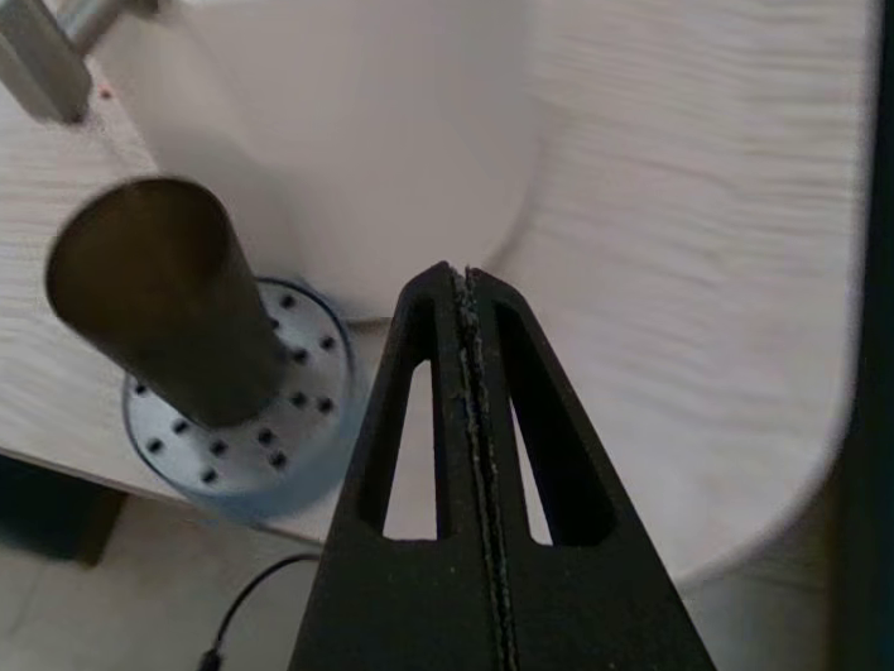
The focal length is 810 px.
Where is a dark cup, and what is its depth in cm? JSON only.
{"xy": [147, 284], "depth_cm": 34.0}
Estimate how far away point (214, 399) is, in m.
0.358
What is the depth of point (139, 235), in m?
0.333
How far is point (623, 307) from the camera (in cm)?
43.7
